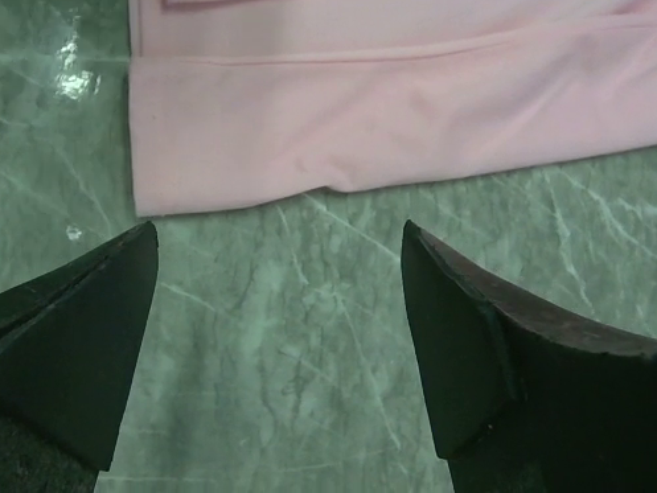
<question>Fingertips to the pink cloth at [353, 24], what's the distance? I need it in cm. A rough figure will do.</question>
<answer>Around 18 centimeters.</answer>
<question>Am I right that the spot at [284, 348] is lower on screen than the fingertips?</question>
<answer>Yes.</answer>
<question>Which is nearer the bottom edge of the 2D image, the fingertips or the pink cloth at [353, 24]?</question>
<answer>The fingertips.</answer>
